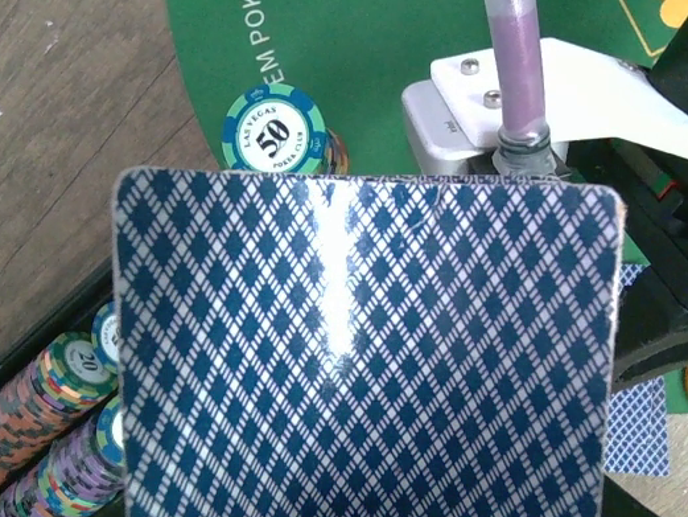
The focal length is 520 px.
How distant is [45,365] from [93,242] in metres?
0.075

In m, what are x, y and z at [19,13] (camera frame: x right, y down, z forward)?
(-0.191, -0.144, 0.309)

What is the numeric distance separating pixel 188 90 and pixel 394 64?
0.375 ft

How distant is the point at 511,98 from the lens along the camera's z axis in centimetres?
11.4

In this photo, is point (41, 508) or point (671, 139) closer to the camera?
point (671, 139)

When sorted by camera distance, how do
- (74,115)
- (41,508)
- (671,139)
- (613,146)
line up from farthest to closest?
1. (74,115)
2. (41,508)
3. (613,146)
4. (671,139)

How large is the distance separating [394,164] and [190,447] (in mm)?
224

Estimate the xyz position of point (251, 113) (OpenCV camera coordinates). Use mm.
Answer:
(-34, -54, 193)

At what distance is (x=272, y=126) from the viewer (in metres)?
0.192

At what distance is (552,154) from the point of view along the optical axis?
12.6 cm

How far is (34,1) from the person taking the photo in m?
0.307

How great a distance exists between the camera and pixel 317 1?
26.9cm

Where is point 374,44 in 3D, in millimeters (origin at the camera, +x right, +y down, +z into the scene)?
(16, -111, 264)

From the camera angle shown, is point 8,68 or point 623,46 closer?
point 623,46

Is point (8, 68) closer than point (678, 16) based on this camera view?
No

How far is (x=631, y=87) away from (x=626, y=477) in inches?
7.86

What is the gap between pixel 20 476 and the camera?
11.40 inches

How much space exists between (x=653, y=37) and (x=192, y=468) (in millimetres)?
275

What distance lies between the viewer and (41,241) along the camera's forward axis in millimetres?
314

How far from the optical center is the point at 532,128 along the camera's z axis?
4.60 inches

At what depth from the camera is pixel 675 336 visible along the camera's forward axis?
0.450 ft

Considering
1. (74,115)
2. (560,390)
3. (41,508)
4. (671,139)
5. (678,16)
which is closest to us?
(560,390)

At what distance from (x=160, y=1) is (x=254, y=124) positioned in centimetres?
15.1
